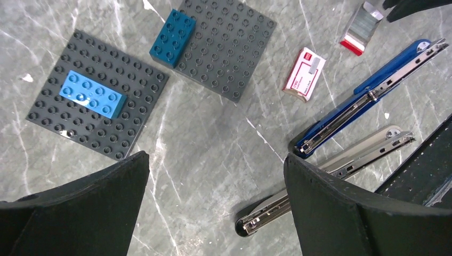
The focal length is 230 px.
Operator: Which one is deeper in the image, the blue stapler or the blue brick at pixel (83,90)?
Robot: The blue stapler.
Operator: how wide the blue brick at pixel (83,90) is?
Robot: 3.1cm.
